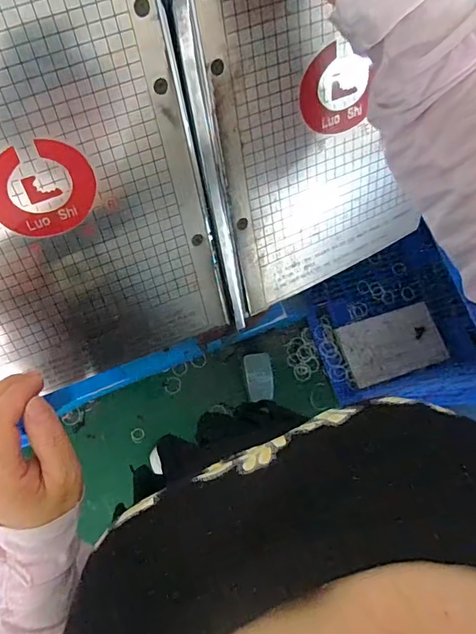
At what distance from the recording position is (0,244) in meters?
0.318

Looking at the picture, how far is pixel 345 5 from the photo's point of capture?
25.7 centimetres

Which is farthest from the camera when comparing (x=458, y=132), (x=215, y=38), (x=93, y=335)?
(x=93, y=335)

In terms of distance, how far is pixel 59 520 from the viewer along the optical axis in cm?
27.3

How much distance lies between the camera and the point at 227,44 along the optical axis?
1.049 ft

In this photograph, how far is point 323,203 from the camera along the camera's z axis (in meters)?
0.434

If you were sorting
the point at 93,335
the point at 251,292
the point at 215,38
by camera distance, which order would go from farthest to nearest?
the point at 251,292, the point at 93,335, the point at 215,38

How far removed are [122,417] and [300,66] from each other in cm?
107.8

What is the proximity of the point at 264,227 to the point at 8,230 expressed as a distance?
0.753 ft

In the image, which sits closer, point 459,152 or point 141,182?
point 459,152

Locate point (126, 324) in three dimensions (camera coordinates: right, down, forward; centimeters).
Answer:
(-11.4, 0.5, 40.5)

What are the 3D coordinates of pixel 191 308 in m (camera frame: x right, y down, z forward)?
(-0.053, -0.010, 0.426)

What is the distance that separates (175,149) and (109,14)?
0.334ft

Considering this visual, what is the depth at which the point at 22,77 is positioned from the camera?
0.271 meters

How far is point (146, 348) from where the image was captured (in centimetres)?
42.8

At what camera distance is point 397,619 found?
16.9cm

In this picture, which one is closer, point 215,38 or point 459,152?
point 459,152

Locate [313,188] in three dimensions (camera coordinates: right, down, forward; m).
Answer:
(0.063, -0.123, 0.419)

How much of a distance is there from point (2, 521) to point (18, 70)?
300 mm

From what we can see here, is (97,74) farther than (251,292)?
No

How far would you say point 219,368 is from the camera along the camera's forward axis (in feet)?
4.081

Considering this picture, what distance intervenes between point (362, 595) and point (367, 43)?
0.285m

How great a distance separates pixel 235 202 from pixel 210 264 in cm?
6.3
